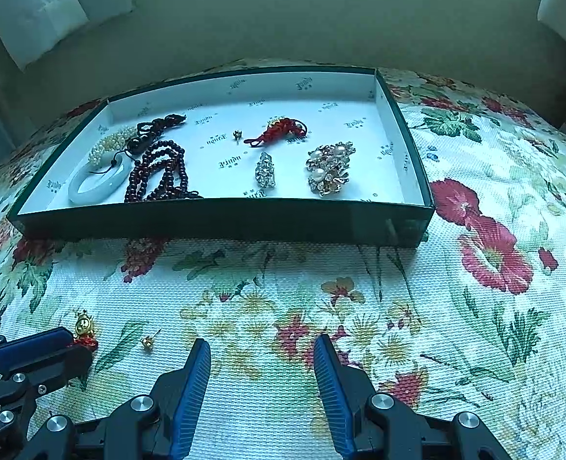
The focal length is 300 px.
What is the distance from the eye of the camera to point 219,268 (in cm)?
17.1

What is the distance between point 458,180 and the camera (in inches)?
8.23

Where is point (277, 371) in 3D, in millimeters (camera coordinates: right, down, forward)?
(-2, 66, 129)

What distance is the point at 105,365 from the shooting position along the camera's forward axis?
5.25 inches

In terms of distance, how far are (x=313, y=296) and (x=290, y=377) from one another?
45mm

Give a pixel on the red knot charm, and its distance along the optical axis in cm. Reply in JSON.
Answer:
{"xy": [84, 333], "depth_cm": 14.3}

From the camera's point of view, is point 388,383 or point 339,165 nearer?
point 388,383

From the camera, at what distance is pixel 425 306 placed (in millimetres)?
144

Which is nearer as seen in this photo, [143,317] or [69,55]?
[143,317]

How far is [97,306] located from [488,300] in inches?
9.48

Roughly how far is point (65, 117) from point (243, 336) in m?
0.631

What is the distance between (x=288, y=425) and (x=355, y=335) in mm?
54

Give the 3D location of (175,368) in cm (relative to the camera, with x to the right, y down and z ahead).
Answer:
(-5.4, 6.9, 13.2)

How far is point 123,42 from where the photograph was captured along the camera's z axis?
17.96 inches

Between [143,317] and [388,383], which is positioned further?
[143,317]

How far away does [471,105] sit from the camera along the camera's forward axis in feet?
1.140

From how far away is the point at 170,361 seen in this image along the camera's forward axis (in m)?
0.135

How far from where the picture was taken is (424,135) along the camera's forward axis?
0.825 feet
